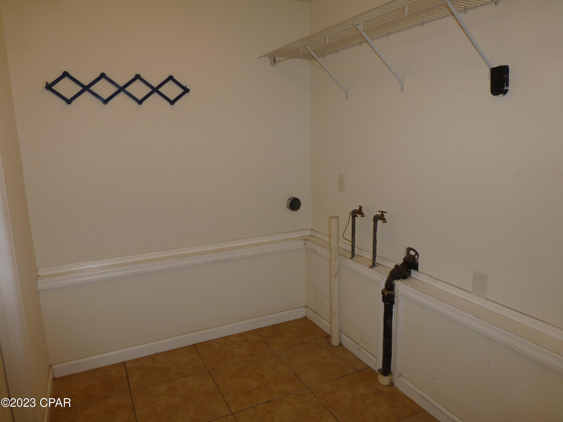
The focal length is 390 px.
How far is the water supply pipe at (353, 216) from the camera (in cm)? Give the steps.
Edge pixels: (353, 209), (353, 258)
Actual span ≈ 28.9 cm
Span in the image = 258 - 209 = 49 px
Distance = focal length × actual span / span in the image = 390 × 28.9 / 49 = 230.0 cm
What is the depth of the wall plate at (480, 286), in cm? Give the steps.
Edge pixels: (481, 272), (478, 296)
Actual span ≈ 10.4 cm
Span in the image = √((481 - 478)² + (296 - 272)²) = 24 px
Distance = focal length × actual span / span in the image = 390 × 10.4 / 24 = 169.0 cm
